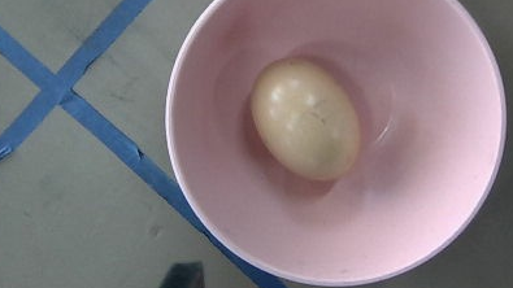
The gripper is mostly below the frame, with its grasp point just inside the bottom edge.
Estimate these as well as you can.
- How far forward of the tool tip is the egg, along the tool axis?
[A] 21.7cm
[B] 10.6cm
- B
- so is the egg left of the tool tip or what
[A] No
[B] Yes
- B
- up or down in the picture so the gripper points at the egg
[A] up
[B] down
- A
